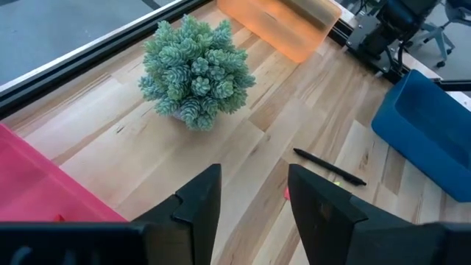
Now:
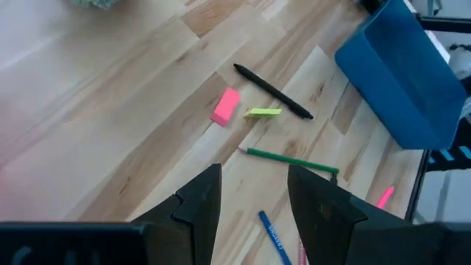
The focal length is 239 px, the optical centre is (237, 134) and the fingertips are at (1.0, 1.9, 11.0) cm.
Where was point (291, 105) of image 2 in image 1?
[345, 176]
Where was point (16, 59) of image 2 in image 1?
[149, 173]
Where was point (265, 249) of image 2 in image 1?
out of view
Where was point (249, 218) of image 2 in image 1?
out of view
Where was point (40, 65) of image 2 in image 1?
[163, 174]
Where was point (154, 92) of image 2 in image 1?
[239, 182]
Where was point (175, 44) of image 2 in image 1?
[247, 141]
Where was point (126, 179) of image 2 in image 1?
[231, 257]
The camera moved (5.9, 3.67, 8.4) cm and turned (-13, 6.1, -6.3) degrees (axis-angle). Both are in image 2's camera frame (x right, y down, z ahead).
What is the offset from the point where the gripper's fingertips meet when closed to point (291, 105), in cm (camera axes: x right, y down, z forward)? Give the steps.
Match in image 1: (345, 176)
Lens distortion: small
Without the rotation = (345, 176) rotated by (13, -6.1, 6.3) degrees = (312, 130)
Parallax in y = 130 - 105 = 25 px
Pixels from centre = 130 - 134 = -4 px
Depth = (focal length · move down - pixels from centre · move ahead) / parallax = (239 · 3.67 - (-4) · 8.4) / 25 = (877.13 - (-33.6)) / 25 = 910.73 / 25 = 36.4 cm
Right of the camera = (x - centre x) · depth / focal length = (291 - 237) · 36.4 / 239 = 8.2 cm
Down from the camera = (y - centre y) · depth / focal length = (105 - 134) · 36.4 / 239 = -4.4 cm
Offset = (right, down, depth) - fingertips = (8.2, -4.4, 36.4) - (1.0, 1.9, 11.0) = (7.2, -6.3, 25.4) cm
Between the fingers? no
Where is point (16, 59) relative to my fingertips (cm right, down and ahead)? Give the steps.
Match in image 1: (149, 173)
Lens distortion: small
Without the rotation = (149, 173) rotated by (13, -6.1, 6.3) degrees = (119, 107)
Parallax in x = 119 - 16 = 103 px
Pixels from centre = 119 - 237 = -118 px
Depth = (focal length · move right - pixels from centre · move ahead) / parallax = (239 · 5.9 - (-118) · 8.4) / 103 = (1410.1 - (-991.2)) / 103 = 2401.3 / 103 = 23.3 cm
Right of the camera ≈ -21.8 cm
Down from the camera ≈ -7.4 cm
Offset = (right, down, depth) - fingertips = (-21.8, -7.4, 23.3) - (1.0, 1.9, 11.0) = (-22.8, -9.3, 12.3) cm
Between the fingers? no
